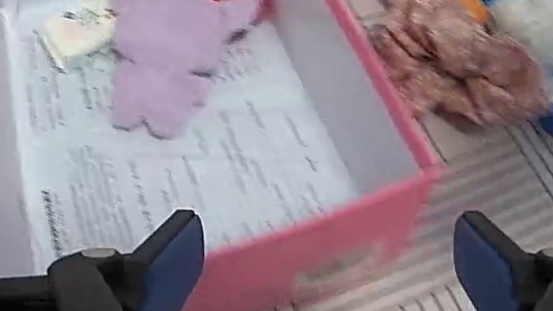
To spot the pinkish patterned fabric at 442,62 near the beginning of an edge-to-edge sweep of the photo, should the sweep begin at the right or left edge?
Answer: Right
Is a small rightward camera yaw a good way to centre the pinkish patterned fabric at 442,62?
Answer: Yes
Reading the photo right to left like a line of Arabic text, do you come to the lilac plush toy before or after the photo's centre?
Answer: After
